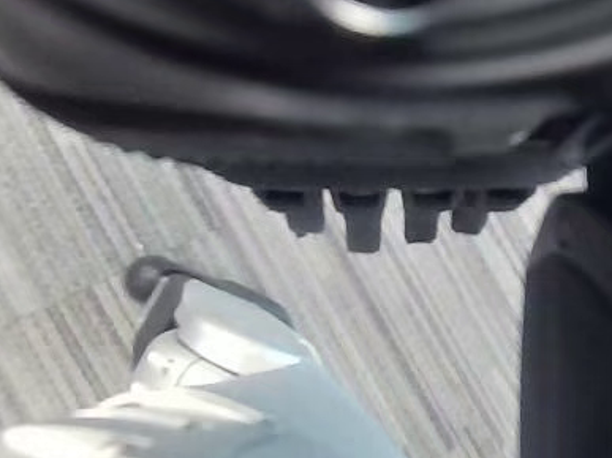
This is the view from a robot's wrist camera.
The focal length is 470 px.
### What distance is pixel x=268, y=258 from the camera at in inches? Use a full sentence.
By my estimate, pixel x=268, y=258 is 22.8 in from the camera.

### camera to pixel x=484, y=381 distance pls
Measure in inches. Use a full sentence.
In camera coordinates, pixel x=484, y=381 has a depth of 24.4 in.

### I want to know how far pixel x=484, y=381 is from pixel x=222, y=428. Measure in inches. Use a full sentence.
The actual distance between pixel x=484, y=381 and pixel x=222, y=428 is close to 22.0 in.

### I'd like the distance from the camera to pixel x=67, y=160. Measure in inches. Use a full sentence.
The distance from the camera to pixel x=67, y=160 is 21.7 in.

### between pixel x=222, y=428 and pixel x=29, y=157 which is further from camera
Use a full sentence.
Of the two, pixel x=222, y=428 and pixel x=29, y=157, the farther is pixel x=29, y=157.

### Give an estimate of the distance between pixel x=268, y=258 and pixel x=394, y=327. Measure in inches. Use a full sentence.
The 3D distance between pixel x=268, y=258 and pixel x=394, y=327 comes to 7.3 in.

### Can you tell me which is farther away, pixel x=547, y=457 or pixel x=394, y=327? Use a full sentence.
Checking pixel x=547, y=457 against pixel x=394, y=327, the farther from the camera turns out to be pixel x=394, y=327.

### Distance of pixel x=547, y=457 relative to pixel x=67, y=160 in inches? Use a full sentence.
In the real scene, pixel x=67, y=160 and pixel x=547, y=457 are separated by 22.6 in, point to point.

